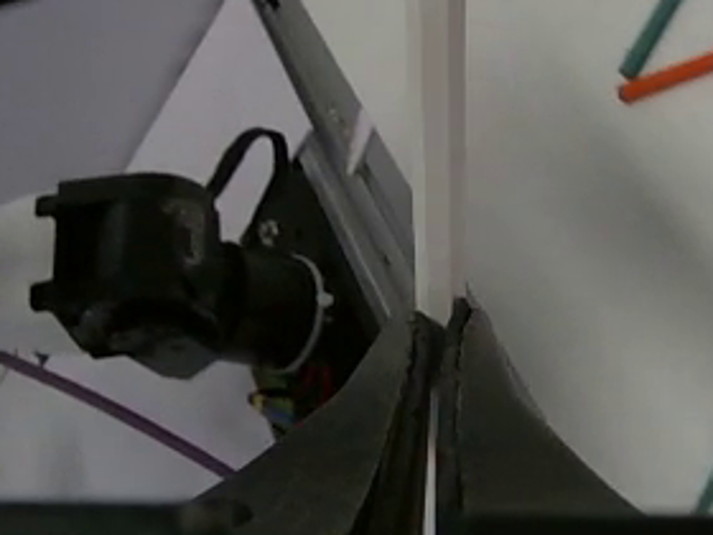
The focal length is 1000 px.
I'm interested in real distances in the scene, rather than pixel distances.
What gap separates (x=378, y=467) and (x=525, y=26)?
0.43 metres

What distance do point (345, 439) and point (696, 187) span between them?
0.32 meters

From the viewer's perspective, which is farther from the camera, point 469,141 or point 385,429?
point 469,141

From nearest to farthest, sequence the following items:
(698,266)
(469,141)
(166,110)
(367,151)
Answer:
1. (698,266)
2. (469,141)
3. (367,151)
4. (166,110)

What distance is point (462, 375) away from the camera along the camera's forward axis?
4.38 inches

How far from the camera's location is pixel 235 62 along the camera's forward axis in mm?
722

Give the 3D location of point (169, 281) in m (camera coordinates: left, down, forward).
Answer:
(0.081, 0.006, 0.456)

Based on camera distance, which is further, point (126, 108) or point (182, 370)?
point (126, 108)

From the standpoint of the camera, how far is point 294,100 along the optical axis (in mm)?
644

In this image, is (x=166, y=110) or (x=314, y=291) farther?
(x=166, y=110)

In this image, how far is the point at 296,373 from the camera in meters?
0.55

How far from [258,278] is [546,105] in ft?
0.55

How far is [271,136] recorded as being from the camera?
0.60 metres

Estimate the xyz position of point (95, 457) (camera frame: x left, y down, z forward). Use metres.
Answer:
(0.187, 0.137, 0.762)

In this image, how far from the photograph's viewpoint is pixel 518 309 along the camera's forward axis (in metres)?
0.45

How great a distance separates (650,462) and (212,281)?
8.56 inches

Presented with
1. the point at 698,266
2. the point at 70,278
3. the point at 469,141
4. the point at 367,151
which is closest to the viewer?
the point at 698,266

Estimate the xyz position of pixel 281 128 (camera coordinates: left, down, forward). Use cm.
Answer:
(4.7, -8.9, 64.6)

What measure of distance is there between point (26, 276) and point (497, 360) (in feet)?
1.25

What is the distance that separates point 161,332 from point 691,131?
0.821ft

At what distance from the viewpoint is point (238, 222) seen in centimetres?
67.4

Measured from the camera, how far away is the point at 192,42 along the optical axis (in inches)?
30.60

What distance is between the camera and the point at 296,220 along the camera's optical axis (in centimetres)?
60.1
